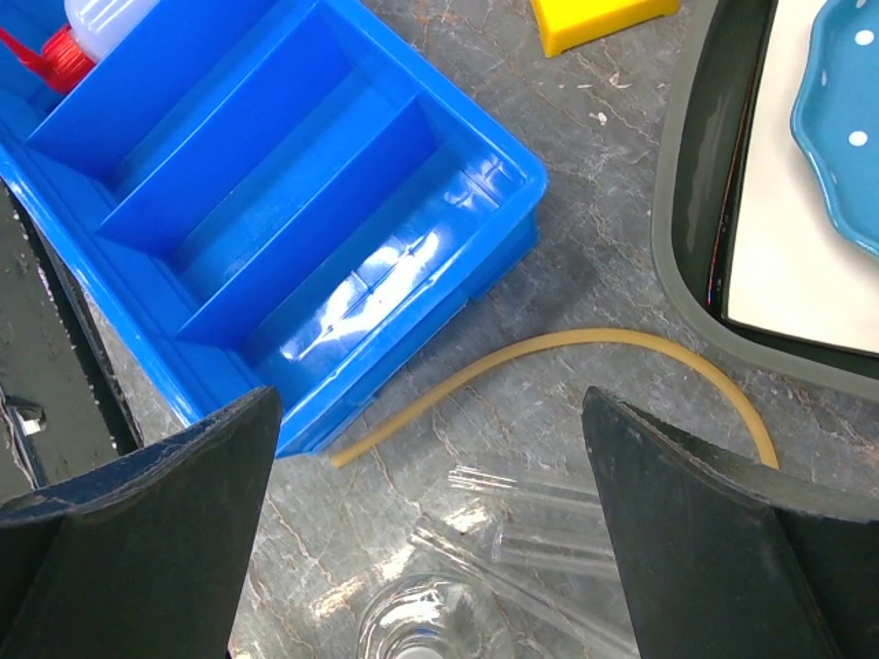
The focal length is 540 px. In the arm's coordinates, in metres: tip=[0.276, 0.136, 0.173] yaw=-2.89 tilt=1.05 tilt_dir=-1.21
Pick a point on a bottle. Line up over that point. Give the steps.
Bottle: at (99, 24)
Where the gripper would land: (484, 415)
Offset right in the picture ≈ -0.228 m
Offset up in the picture ≈ 0.240 m
Picture right, in the arm's axes = (cos(yaw), sin(yaw)) = (cos(-2.89), sin(-2.89)) = (-0.969, -0.249)
Picture up, in the arm's axes = (-sin(yaw), cos(yaw)) = (0.249, -0.969)
Move = offset right · picture right + offset up · picture up = -0.228 · (-0.969, -0.249) + 0.240 · (0.249, -0.969) = (0.281, -0.176) m
New position = tip + move = (0.276, 0.136) + (0.281, -0.176) = (0.557, -0.040) m
Length of the move = √(0.281² + (-0.176)²) = 0.332 m
Lined up before moving (within 0.02 m)? 0.332 ≥ 0.02, so no
